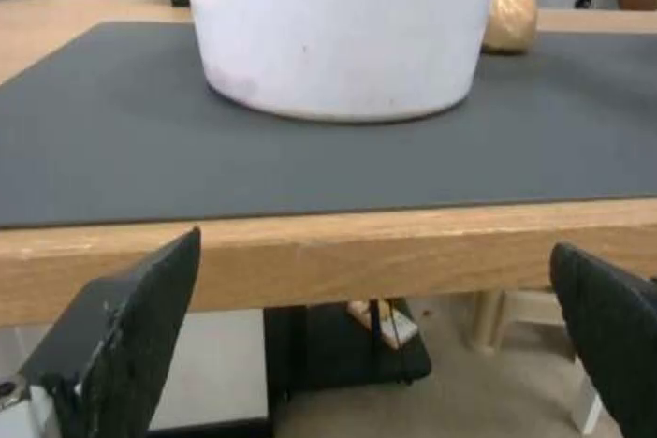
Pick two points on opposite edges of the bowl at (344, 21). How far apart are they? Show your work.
True size ≈ 18.6 cm
Opposite edges: (194, 21), (486, 21)
Size in pixels = 486 − 194 = 292 px
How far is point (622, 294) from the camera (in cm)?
9.9
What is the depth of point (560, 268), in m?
0.124
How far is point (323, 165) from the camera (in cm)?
24.0
